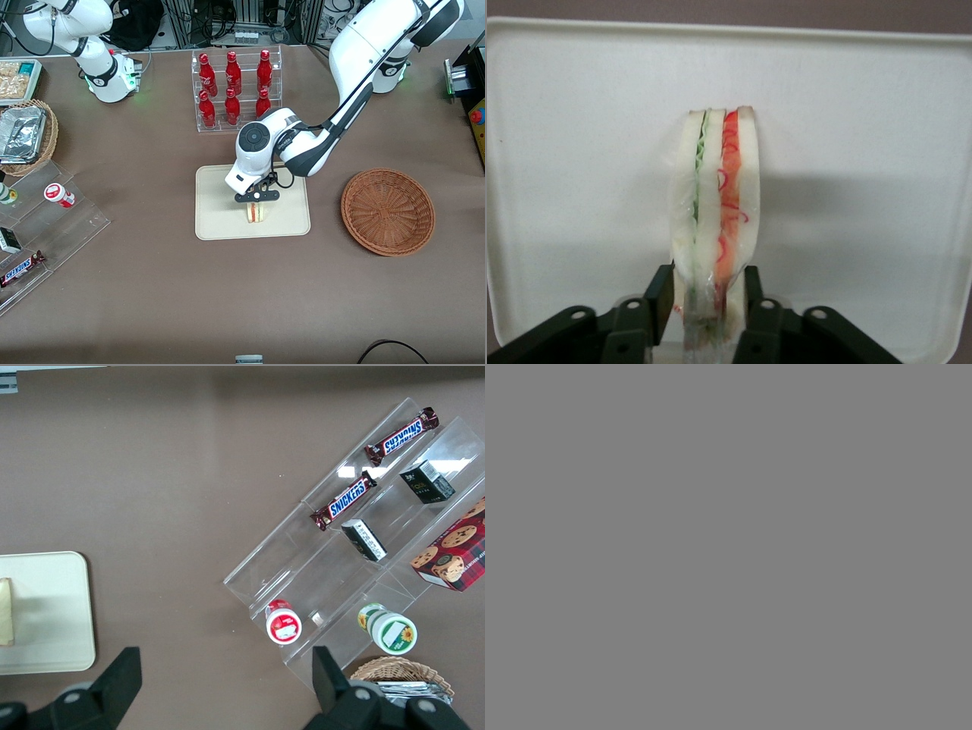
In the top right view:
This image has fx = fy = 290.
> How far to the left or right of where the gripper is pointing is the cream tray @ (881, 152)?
125 millimeters to the right
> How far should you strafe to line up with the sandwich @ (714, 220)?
3 millimeters to the right
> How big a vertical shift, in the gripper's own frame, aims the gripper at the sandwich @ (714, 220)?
35 millimeters up
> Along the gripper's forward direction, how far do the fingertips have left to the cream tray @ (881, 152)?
about 68 millimeters
